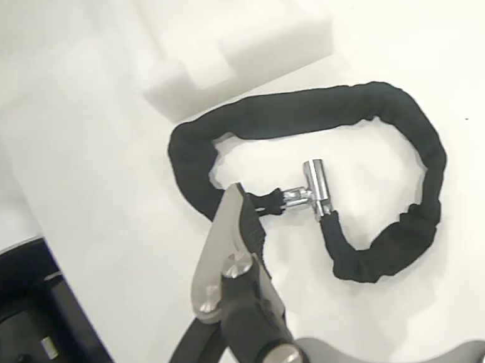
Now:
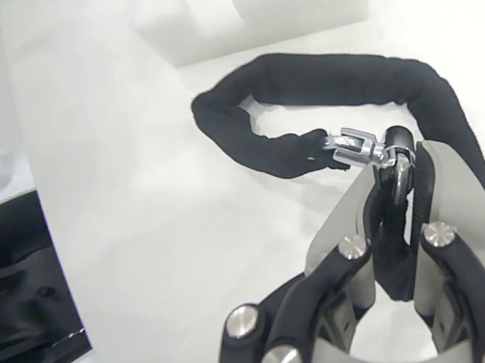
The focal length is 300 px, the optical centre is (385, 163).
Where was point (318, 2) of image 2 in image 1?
[292, 46]
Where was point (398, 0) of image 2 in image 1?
[355, 34]
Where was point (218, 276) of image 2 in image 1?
hidden
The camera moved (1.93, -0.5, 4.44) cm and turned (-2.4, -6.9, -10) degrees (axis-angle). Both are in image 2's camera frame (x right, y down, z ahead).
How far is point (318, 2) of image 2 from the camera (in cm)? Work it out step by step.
In image 1: (292, 46)
Lens distortion: small
With the camera's turn undone = (292, 46) rotated by (2.4, 6.9, 10) degrees = (351, 23)
Parallax in x = 351 − 318 = 33 px
Pixels from centre = 351 − 385 = -34 px
Depth = (focal length × move right − pixels from centre × move ahead) / parallax = (300 × 1.93 − (-34) × 4.44) / 33 = (579 − (-150.96)) / 33 = 729.96 / 33 = 22.1 cm
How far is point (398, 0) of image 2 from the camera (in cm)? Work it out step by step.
In image 1: (355, 34)
Lens distortion: small
With the camera's turn undone = (355, 34) rotated by (2.4, 6.9, 10) degrees = (415, 19)
Parallax in y = 19 − 0 = 19 px
Pixels from centre = 19 − 163 = -144 px
Depth = (focal length × move down − pixels from centre × move ahead) / parallax = (300 × (-0.5) − (-144) × 4.44) / 19 = (-150 − (-639.36)) / 19 = 489.36 / 19 = 25.8 cm
